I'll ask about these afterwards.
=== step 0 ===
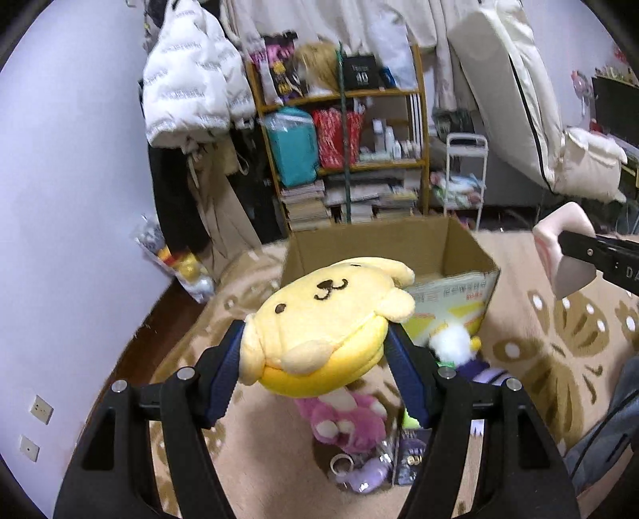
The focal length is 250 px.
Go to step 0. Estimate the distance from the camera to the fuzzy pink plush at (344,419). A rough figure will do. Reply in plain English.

Looks like 19cm.

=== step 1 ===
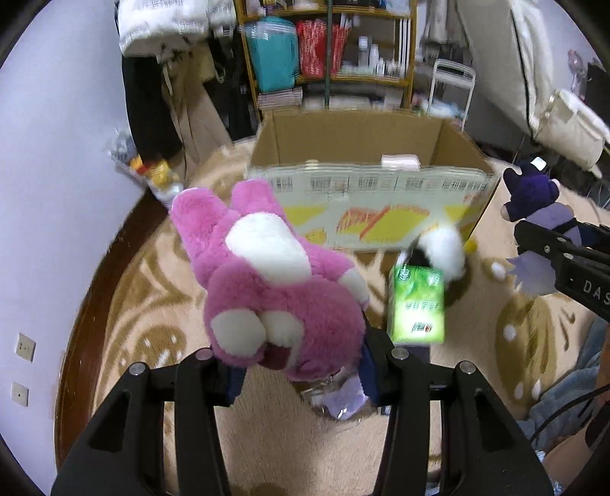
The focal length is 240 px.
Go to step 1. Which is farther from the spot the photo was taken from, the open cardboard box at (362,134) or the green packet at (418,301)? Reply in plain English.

The open cardboard box, it's more distant.

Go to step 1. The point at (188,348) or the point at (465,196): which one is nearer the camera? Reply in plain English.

The point at (465,196), I think.

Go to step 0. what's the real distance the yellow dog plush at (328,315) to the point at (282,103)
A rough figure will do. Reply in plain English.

Approximately 99cm.

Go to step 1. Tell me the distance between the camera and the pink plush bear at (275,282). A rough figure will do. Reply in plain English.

Its depth is about 8cm.

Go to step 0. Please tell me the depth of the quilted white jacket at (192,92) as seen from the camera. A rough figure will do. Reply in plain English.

Roughly 54cm.

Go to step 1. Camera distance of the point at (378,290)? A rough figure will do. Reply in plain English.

Approximately 23cm.

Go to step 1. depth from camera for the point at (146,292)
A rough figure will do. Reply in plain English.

26cm.

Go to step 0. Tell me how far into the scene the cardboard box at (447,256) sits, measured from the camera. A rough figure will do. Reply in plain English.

35cm from the camera.

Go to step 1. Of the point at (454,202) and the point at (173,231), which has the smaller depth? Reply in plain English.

The point at (454,202) is closest.

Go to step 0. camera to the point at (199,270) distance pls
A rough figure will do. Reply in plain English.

Estimated at 102cm.

